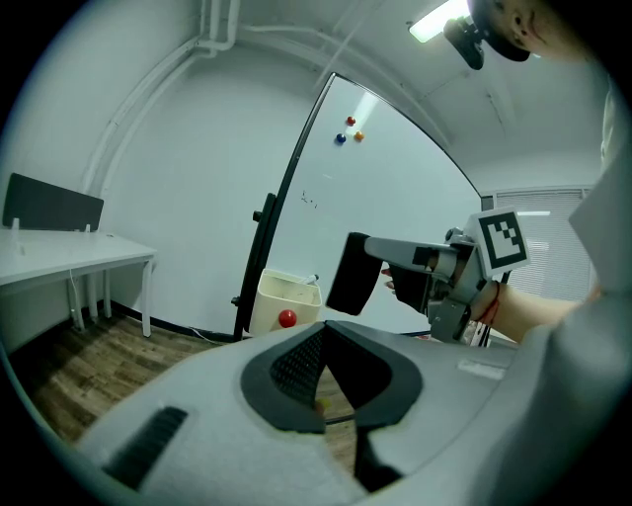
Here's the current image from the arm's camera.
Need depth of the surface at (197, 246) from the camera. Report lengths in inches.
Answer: 38.4 inches
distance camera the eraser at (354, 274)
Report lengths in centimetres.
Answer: 19.7 centimetres
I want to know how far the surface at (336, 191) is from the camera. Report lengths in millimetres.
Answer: 372 millimetres
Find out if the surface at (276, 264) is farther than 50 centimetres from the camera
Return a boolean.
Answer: False
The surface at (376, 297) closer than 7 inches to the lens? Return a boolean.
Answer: False
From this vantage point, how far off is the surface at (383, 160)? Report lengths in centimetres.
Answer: 41.4 centimetres
